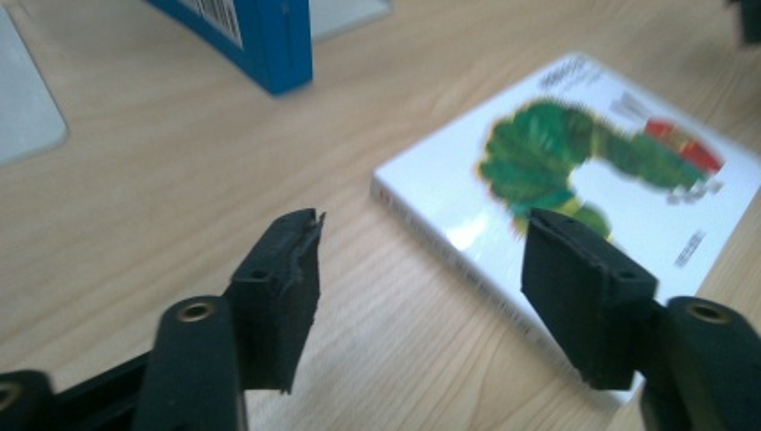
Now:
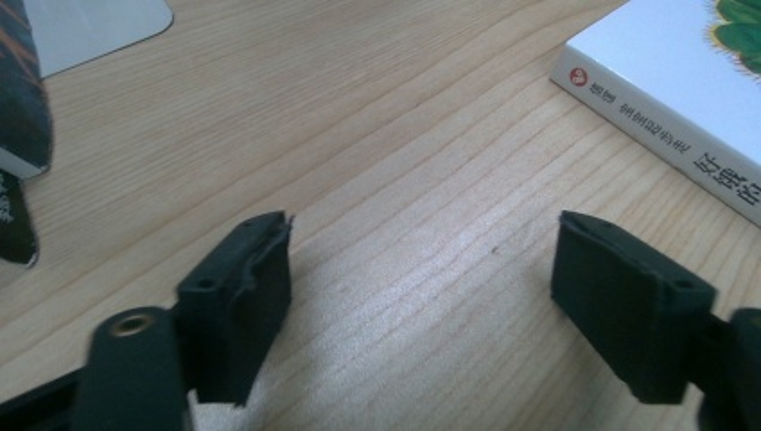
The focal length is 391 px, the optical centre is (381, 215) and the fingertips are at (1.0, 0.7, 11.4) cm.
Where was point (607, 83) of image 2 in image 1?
[400, 203]
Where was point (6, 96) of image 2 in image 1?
out of view
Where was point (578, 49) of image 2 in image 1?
[381, 177]
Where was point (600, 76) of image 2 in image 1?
[395, 198]
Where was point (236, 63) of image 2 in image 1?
[119, 177]
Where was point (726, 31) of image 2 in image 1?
[487, 166]
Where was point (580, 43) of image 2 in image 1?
[384, 171]
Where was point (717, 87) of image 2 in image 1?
[470, 210]
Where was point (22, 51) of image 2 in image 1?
out of view
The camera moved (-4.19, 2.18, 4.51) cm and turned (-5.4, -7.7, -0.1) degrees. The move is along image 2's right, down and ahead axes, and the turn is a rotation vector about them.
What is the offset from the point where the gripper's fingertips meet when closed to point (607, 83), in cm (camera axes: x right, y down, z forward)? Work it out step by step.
In image 1: (400, 203)
Lens distortion: small
Corrected for the turn = (400, 203) rotated by (5.4, 7.7, 0.1) degrees = (454, 165)
Disparity in x = 454 − 607 = -153 px
Pixels from centre = 454 − 381 = 73 px
Depth = (focal length × move right − pixels from centre × move ahead) ÷ disparity = (391 × (-4.19) − 73 × 4.51) ÷ (-153) = (-1638.29 − 329.23) ÷ (-153) = -1967.52 ÷ (-153) = 12.9 cm
Right of the camera = (x − centre x) × depth ÷ focal length = (607 − 381) × 12.9 ÷ 391 = 7.5 cm
Down from the camera = (y − centre y) × depth ÷ focal length = (83 − 215) × 12.9 ÷ 391 = -4.4 cm
From the fingertips = (right, down, depth) − fingertips = (7.5, -4.4, 12.9) − (1.0, 0.7, 11.4) = (6.5, -5.1, 1.5) cm
Is that point where the fingertips would close? no
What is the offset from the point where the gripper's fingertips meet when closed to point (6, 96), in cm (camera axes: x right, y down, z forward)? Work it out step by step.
In image 1: out of view, so can't triangulate
Estimated depth ≈ 12.0 cm
Right of the camera = (x − centre x) × depth ÷ focal length = (6 − 381) × 12.0 ÷ 391 = -11.5 cm
Down from the camera = (y − centre y) × depth ÷ focal length = (96 − 215) × 12.0 ÷ 391 = -3.7 cm
From the fingertips = (right, down, depth) − fingertips = (-11.5, -3.7, 12.0) − (1.0, 0.7, 11.4) = (-12.5, -4.4, 0.6) cm
Is that point where the fingertips would close? no
